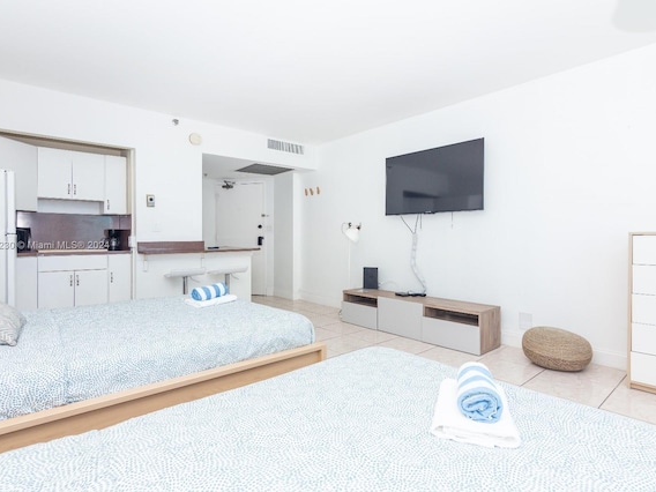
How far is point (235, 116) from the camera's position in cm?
434

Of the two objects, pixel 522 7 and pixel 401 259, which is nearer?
pixel 522 7

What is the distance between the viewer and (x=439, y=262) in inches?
161

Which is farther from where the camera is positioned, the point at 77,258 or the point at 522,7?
the point at 77,258

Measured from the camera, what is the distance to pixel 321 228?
5.65 metres

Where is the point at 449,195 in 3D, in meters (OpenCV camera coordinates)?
(1.27, -0.52, 3.81)

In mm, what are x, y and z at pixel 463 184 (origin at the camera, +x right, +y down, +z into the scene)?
(1373, -624, 3682)

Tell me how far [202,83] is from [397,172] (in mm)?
2299

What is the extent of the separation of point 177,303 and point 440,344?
2410 millimetres

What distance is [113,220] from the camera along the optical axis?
14.9 feet

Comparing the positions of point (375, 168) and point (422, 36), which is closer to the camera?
point (422, 36)

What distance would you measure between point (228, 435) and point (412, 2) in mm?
2477

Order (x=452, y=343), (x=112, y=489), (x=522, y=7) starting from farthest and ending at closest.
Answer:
(x=452, y=343)
(x=522, y=7)
(x=112, y=489)

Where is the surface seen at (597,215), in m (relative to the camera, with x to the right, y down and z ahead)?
(2.20, -0.25, 2.96)

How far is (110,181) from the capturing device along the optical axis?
13.7 feet

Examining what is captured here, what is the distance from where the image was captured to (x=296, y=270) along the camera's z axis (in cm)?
603

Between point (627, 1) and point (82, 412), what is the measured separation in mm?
3629

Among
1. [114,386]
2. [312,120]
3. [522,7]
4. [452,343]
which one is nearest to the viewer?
[114,386]

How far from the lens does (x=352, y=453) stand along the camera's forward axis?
2.97 feet

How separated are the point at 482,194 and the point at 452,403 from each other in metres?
2.88

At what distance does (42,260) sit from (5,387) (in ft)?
8.98

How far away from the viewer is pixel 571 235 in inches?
122

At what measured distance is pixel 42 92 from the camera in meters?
3.60
